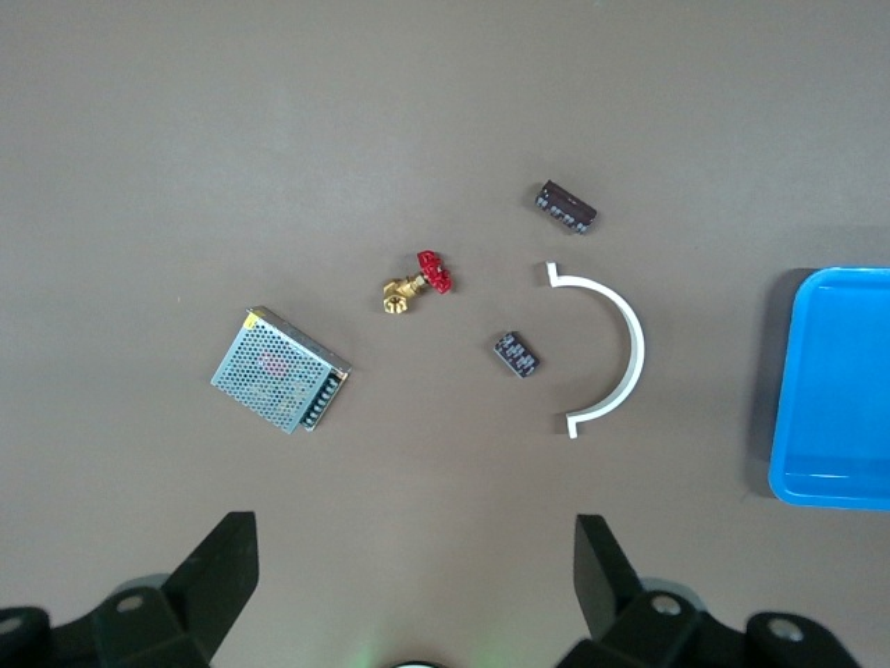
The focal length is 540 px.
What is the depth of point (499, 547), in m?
0.67
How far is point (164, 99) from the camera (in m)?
0.59
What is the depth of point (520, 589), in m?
0.68
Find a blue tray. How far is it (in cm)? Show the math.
Location: (829, 462)
Edges: (829, 269), (829, 505)
Size in pixels = 505 − 269 = 236 px
Physical size ≈ 26.3 cm
Depth = focal length × physical size / size in pixels = 540 × 26.3 / 236 = 60.2 cm
